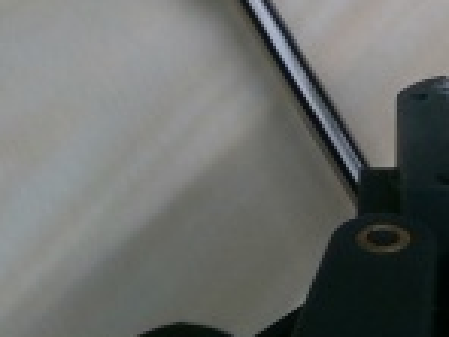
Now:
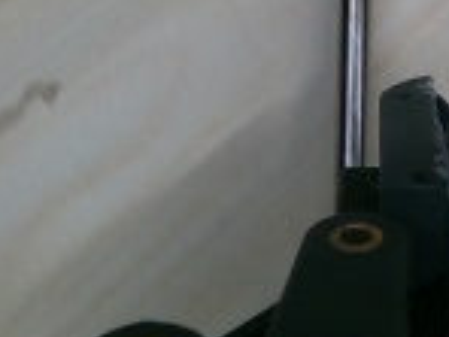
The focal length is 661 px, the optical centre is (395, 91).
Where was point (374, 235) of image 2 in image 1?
on the gripper
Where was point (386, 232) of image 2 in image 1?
on the gripper
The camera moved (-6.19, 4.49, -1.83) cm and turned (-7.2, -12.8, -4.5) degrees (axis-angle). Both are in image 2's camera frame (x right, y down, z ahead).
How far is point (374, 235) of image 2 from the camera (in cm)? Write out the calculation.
In image 1: it moves with the camera, so can't triangulate
Depth ≈ 7.1 cm
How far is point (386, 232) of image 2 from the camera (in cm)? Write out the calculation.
In image 1: it moves with the camera, so can't triangulate
Depth ≈ 7.1 cm
